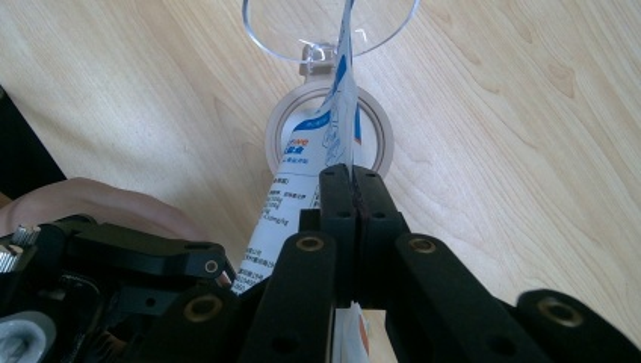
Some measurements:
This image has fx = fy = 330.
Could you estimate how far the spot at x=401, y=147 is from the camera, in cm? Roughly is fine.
30 centimetres
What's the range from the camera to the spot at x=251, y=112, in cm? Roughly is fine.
29 centimetres
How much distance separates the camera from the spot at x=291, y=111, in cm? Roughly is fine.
20 centimetres
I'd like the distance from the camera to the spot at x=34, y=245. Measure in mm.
112 millimetres
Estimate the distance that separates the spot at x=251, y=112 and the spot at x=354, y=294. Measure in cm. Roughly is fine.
23 centimetres
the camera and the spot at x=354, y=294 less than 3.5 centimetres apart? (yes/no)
No
